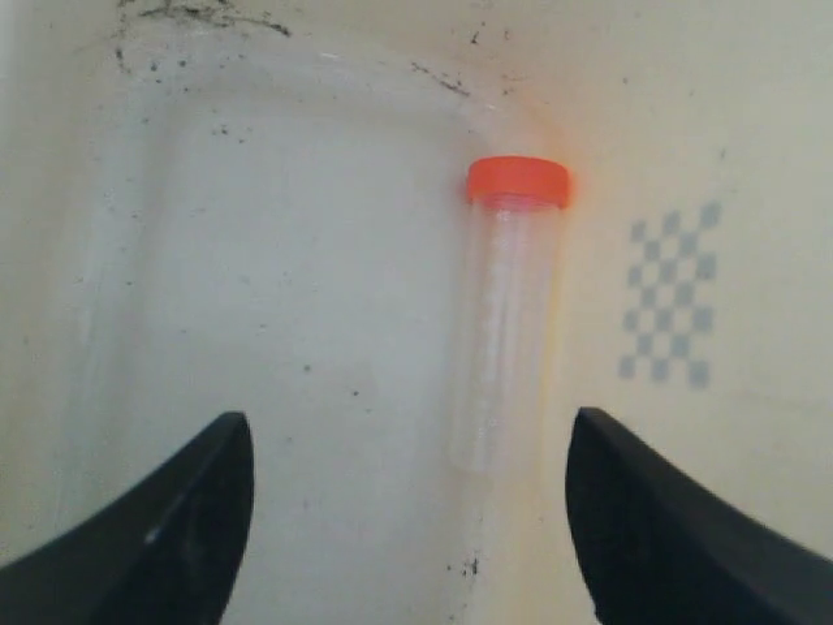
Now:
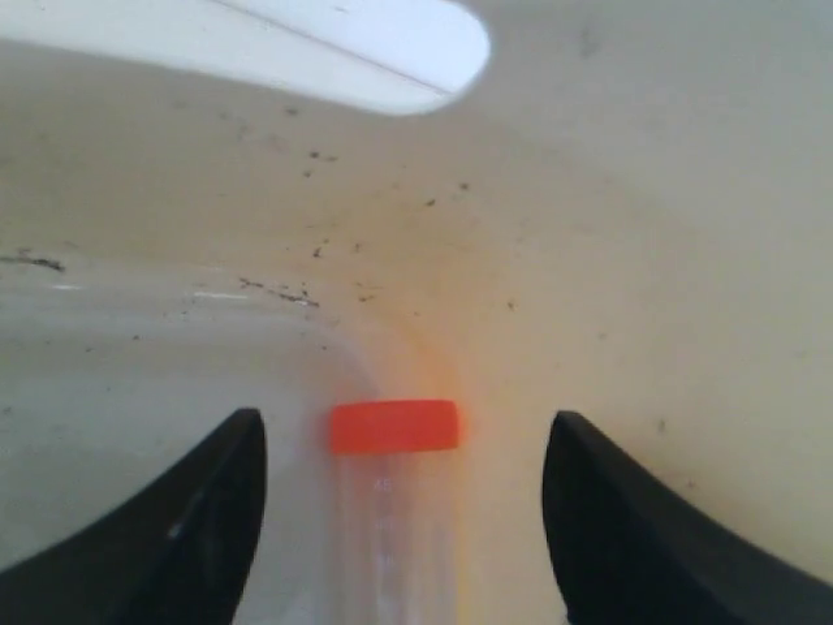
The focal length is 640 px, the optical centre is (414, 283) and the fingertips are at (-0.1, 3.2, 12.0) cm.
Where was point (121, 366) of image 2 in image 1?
[327, 117]
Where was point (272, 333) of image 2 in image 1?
[433, 114]
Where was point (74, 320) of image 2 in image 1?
[296, 80]
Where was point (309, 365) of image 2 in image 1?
[460, 141]
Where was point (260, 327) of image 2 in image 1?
[424, 107]
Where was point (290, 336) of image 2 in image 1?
[445, 117]
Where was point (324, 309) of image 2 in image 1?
[473, 99]
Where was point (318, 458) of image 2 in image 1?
[456, 208]
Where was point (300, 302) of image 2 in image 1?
[455, 91]
